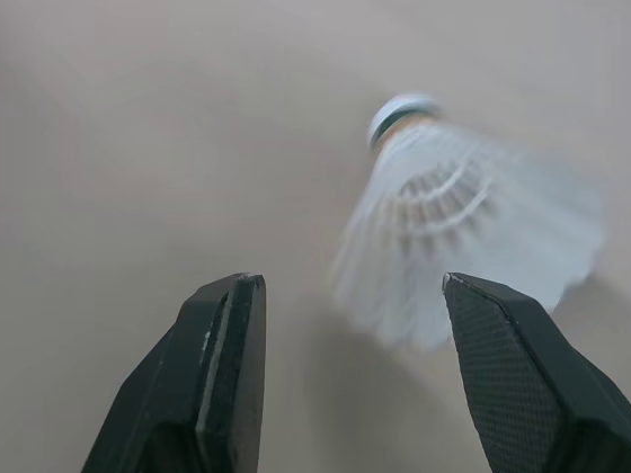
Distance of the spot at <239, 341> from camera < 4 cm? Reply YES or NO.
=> NO.
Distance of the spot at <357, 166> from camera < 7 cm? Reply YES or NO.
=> NO.
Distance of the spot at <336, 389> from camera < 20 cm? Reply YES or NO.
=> YES.
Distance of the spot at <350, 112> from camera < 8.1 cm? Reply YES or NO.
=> NO.
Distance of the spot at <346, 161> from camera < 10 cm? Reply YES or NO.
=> NO.
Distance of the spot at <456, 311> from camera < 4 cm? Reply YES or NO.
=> NO.
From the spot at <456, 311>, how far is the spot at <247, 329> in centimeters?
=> 5.0 cm.
